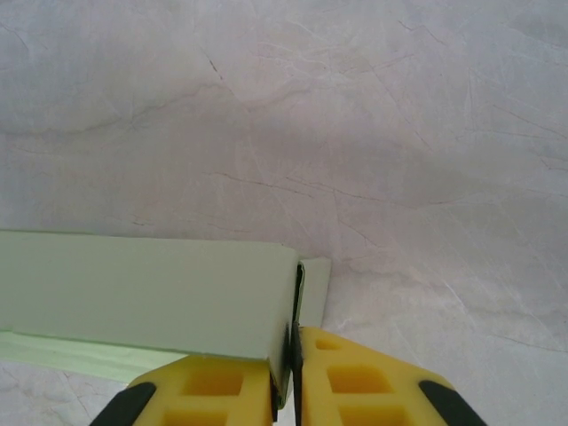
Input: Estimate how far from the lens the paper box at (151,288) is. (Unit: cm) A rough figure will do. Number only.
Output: 9
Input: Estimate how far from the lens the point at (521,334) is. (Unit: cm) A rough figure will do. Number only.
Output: 17
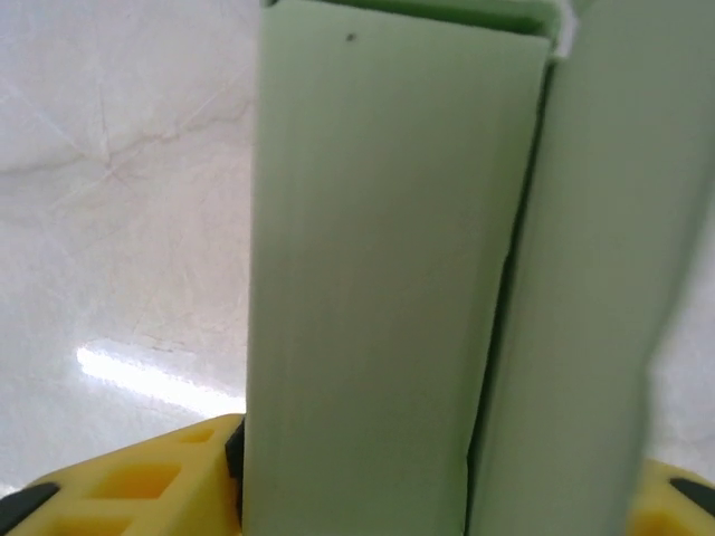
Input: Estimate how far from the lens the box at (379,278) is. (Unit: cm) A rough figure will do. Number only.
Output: 6
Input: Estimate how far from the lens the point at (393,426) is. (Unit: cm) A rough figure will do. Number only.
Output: 7
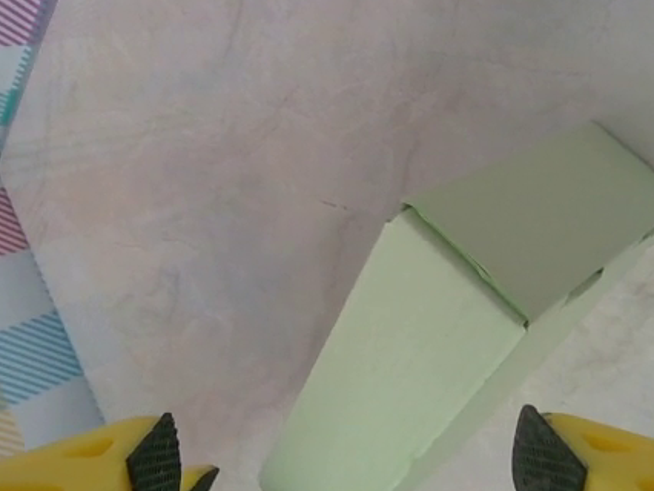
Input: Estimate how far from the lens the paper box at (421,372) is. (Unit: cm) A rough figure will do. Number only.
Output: 15
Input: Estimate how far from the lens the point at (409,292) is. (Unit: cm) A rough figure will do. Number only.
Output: 15
